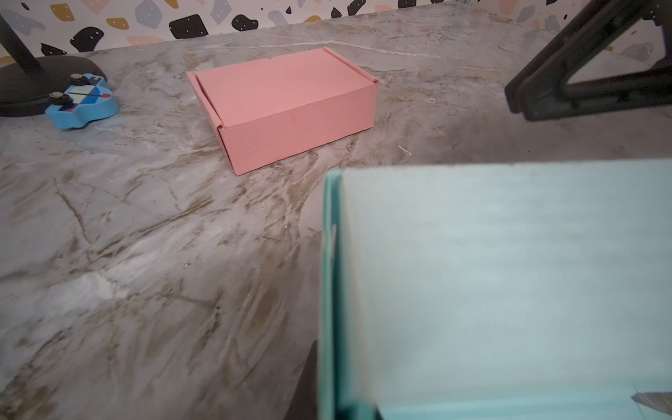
**Question:** The pink paper box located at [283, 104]: how far in front of the fingers, along the direction the hand points?
A: 15.5 cm
B: 9.5 cm
C: 5.8 cm
**Answer:** A

**Question:** Does the extended centerline of the gripper come within 4.2 cm of the pink paper box?
A: Yes
B: No
**Answer:** B

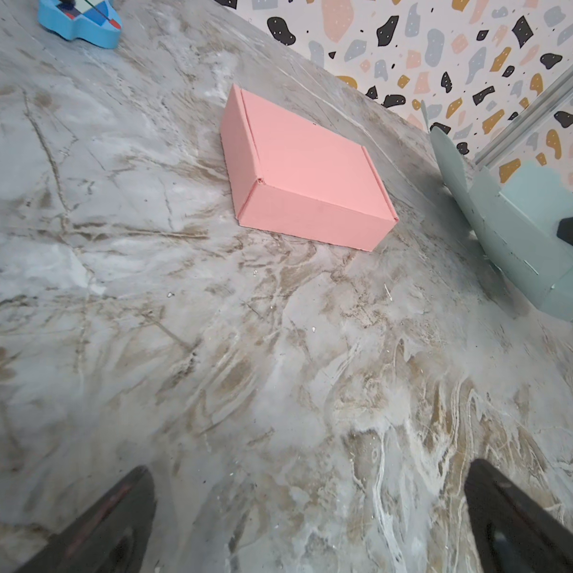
**Question:** The pink box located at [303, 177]: how far in front of the fingers, along the direction the hand points?
A: 37.5 cm
B: 20.9 cm
**Answer:** B

**Question:** Does the extended centerline of the gripper come within 3.1 cm of the pink box?
A: No
B: Yes
**Answer:** A

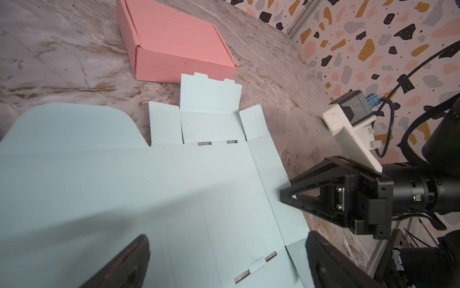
**Question:** The pink box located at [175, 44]: how far in front of the fingers, along the direction the hand points?
A: 12.7 cm
B: 8.6 cm
C: 18.8 cm
**Answer:** C

